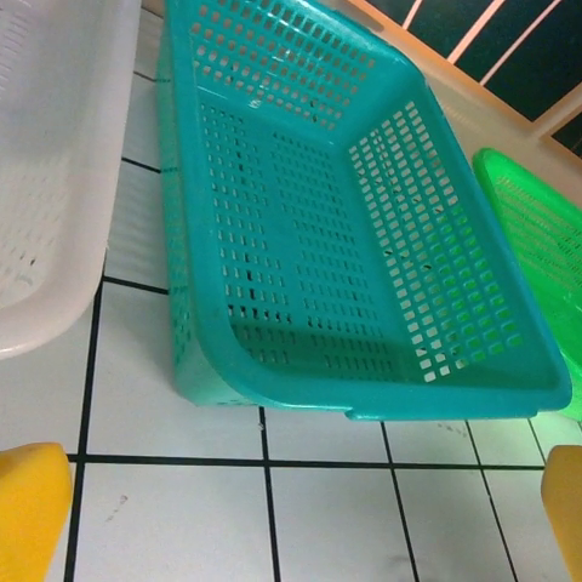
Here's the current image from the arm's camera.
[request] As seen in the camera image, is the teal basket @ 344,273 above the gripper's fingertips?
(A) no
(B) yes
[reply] B
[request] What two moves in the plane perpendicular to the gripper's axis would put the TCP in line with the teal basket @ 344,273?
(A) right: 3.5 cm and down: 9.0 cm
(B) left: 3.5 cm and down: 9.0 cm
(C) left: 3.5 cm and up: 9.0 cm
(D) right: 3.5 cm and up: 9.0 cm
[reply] A
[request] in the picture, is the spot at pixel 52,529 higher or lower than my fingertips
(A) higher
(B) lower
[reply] B
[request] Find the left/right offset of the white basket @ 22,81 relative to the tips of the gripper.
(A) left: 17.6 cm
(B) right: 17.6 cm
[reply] A
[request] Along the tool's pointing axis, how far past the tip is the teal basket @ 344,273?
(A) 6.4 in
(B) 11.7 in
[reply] B
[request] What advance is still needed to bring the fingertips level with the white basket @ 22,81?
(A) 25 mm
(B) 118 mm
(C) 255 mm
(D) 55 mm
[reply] C
